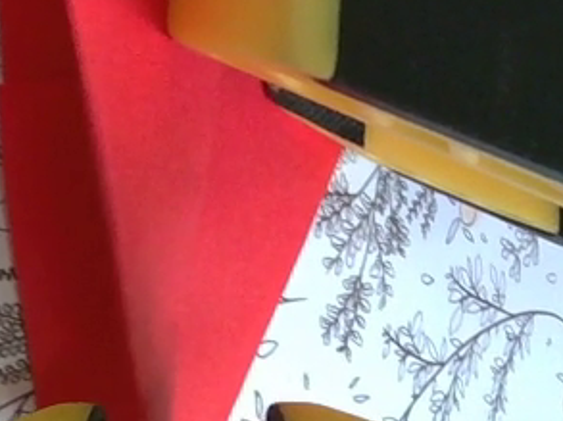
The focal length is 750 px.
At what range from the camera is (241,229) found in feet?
0.434

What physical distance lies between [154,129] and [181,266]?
0.88 inches

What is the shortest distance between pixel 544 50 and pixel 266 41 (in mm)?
28

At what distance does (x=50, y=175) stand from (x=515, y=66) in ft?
0.209

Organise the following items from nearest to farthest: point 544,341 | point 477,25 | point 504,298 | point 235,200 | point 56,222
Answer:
point 477,25 < point 56,222 < point 235,200 < point 504,298 < point 544,341

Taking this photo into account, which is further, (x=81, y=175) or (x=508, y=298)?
(x=508, y=298)

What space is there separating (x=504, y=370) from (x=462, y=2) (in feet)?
0.557

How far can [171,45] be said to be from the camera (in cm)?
11.5

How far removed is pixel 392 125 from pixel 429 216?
11.2 centimetres

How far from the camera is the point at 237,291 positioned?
133 mm

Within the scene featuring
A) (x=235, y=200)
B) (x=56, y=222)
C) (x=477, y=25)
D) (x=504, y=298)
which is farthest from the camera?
(x=504, y=298)

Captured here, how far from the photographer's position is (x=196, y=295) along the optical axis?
0.405ft

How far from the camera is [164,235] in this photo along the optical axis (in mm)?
116

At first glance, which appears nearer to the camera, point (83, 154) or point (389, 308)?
point (83, 154)

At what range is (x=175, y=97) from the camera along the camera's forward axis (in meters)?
0.116

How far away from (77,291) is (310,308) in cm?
6.0

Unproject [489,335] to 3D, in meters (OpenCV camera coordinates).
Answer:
(0.055, 0.034, 0.216)

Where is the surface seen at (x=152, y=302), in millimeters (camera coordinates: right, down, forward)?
(-20, 14, 114)

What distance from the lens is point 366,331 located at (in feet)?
0.557

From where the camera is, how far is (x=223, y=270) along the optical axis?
12.9 centimetres

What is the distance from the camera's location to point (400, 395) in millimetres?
180

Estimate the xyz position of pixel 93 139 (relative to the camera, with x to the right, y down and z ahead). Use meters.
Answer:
(-0.027, -0.010, 0.105)

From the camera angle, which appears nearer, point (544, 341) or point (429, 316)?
point (429, 316)
